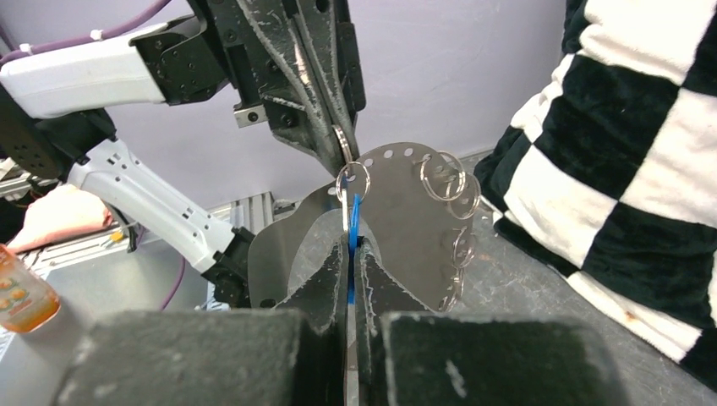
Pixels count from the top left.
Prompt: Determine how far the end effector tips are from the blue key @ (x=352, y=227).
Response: Roughly 1.5 cm.

